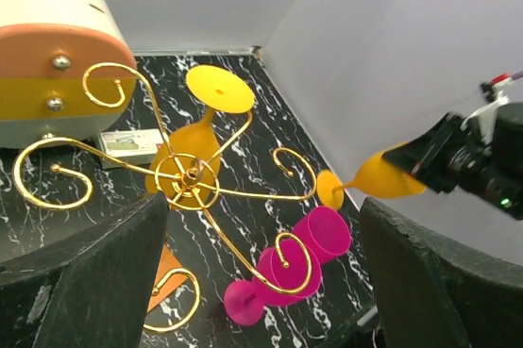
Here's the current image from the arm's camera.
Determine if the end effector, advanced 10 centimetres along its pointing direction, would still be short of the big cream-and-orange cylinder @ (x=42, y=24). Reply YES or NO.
YES
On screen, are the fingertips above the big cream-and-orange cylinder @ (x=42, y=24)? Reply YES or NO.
NO
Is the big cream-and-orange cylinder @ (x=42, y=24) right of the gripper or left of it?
left
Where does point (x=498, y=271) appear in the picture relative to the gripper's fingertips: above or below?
below
